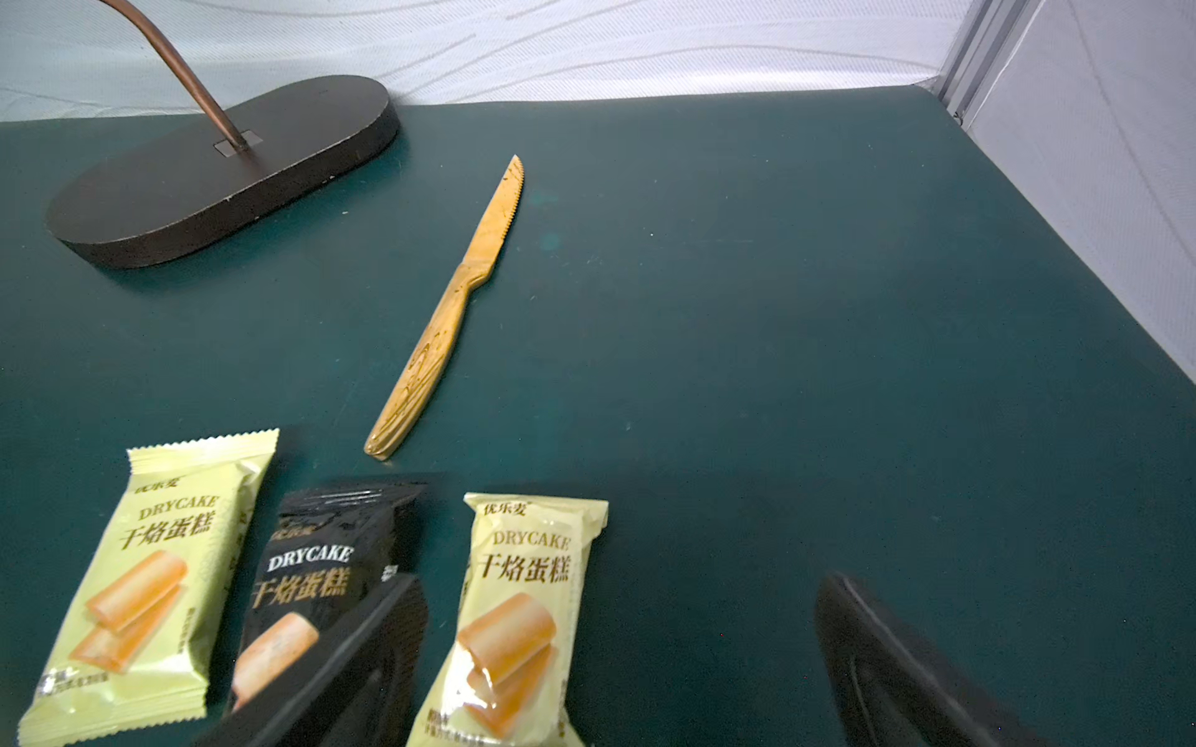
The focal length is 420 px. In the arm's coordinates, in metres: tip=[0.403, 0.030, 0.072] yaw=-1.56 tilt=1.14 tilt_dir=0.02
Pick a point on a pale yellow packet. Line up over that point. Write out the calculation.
Pale yellow packet: at (517, 607)
Spot straight below the gripper: (623, 651)
Offset right in the image ≈ -0.034 m
Offset up in the image ≈ 0.008 m
Image right, in the arm's axes = (cos(yaw), sin(yaw)) = (cos(-1.56), sin(-1.56)) = (0.011, -1.000)
Image up, in the arm's axes = (-sin(yaw), cos(yaw)) = (1.000, 0.011)
Move = offset right * image right + offset up * image up = -0.034 * (0.011, -1.000) + 0.008 * (1.000, 0.011) = (0.008, 0.034) m
Goal = tip + move = (0.403, 0.030) + (0.008, 0.034) = (0.411, 0.064) m
Length of the move = sqrt(0.008^2 + 0.034^2) = 0.035 m
Lined up before moving (within 0.02 m)? 0.035 >= 0.02, so no
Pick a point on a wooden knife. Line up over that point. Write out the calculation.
Wooden knife: at (446, 312)
Spot straight below the gripper: (623, 651)
Offset right in the image ≈ -0.092 m
Offset up in the image ≈ 0.145 m
Image right, in the arm's axes = (cos(yaw), sin(yaw)) = (cos(-1.56), sin(-1.56)) = (0.011, -1.000)
Image up, in the arm's axes = (-sin(yaw), cos(yaw)) = (1.000, 0.011)
Move = offset right * image right + offset up * image up = -0.092 * (0.011, -1.000) + 0.145 * (1.000, 0.011) = (0.144, 0.094) m
Goal = tip + move = (0.403, 0.030) + (0.144, 0.094) = (0.547, 0.124) m
Length of the move = sqrt(0.144^2 + 0.094^2) = 0.172 m
Lined up before moving (within 0.02 m)? 0.172 >= 0.02, so no
